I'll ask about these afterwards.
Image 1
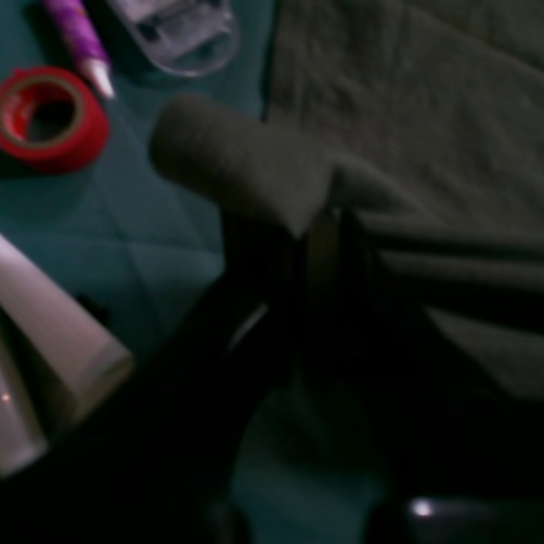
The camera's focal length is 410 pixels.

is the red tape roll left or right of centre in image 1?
Left
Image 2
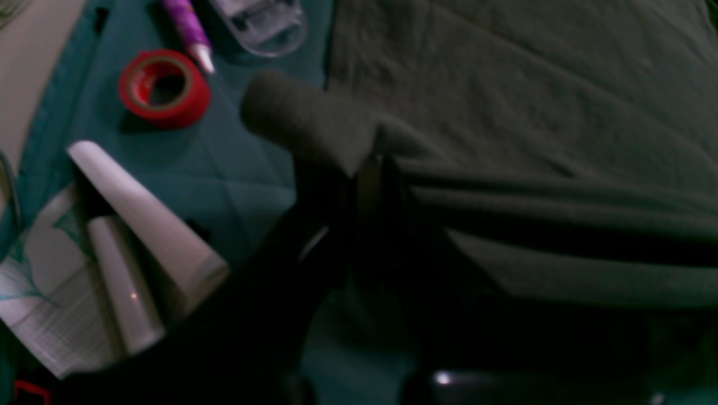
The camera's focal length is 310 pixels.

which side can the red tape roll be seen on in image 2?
Left
